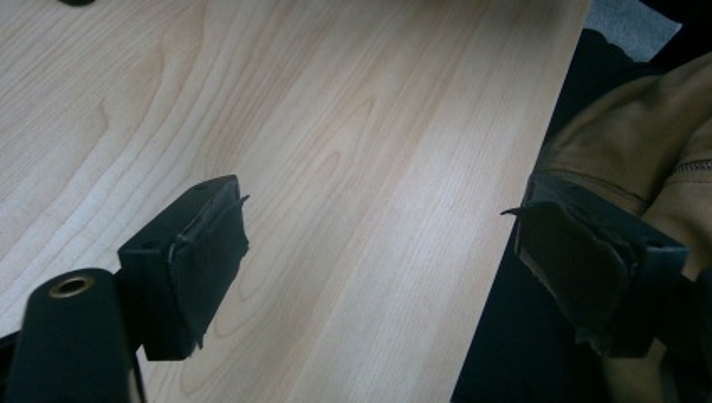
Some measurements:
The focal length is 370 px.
**Compute the depth of the spot at pixel [242, 163] in camera coordinates. Use millimetres. Digits only.**
217

**By how much does the camera's distance to the spot at pixel [509, 155] exceed its distance to the spot at pixel [376, 380] (millimetres)? Digits only.**
61

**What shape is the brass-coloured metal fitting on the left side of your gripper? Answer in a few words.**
A round ring

**Depth reading at the tan sleeve @ [622, 151] (millimetres)? Digits only.**
307

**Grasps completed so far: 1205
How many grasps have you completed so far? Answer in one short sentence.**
I have completed 1205 grasps so far.

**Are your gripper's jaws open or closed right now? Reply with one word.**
Open

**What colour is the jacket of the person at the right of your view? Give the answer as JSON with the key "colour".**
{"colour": "tan"}

